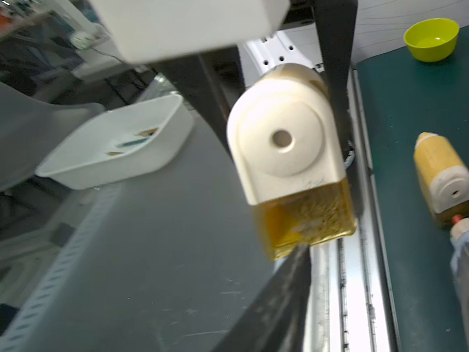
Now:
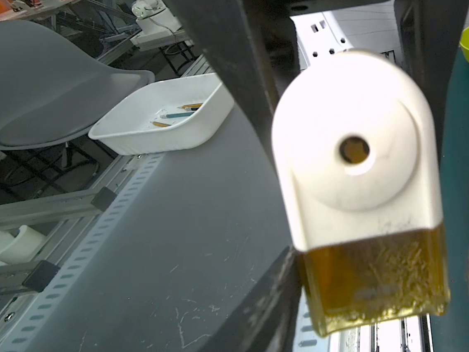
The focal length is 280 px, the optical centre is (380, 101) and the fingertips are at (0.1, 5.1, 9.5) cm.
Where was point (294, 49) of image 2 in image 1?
[239, 66]
